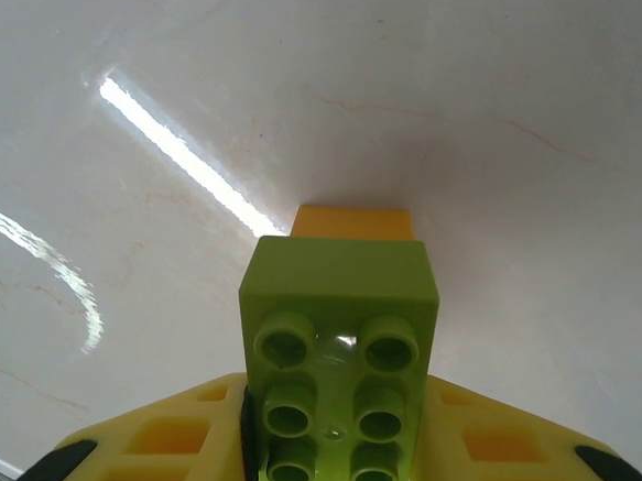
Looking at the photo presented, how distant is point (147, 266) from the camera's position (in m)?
0.140

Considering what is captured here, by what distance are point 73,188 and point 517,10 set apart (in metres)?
0.128

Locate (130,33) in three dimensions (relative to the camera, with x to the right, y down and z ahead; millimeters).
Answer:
(-47, -51, 107)

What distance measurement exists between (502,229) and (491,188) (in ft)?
0.044

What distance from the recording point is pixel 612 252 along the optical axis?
0.403 feet

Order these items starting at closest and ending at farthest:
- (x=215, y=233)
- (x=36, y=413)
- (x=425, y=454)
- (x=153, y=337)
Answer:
1. (x=425, y=454)
2. (x=215, y=233)
3. (x=153, y=337)
4. (x=36, y=413)

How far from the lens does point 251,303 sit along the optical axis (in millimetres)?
71

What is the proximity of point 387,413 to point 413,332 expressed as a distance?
0.018 metres

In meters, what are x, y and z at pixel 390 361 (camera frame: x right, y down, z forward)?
(0.012, 0.020, 0.072)

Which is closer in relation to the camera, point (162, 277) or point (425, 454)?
point (425, 454)

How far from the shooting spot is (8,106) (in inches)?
4.67

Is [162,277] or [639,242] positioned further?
[162,277]

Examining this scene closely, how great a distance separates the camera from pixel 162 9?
0.103 metres

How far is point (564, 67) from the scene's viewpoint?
101mm

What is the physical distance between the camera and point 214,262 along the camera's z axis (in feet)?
0.449

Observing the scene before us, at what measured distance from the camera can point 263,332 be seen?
2.71 inches

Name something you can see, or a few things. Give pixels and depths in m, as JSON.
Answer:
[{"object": "long lime green lego brick", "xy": [338, 362], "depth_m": 0.074}, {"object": "orange brick", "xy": [351, 220], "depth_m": 0.118}]

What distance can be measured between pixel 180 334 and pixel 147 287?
0.82 inches
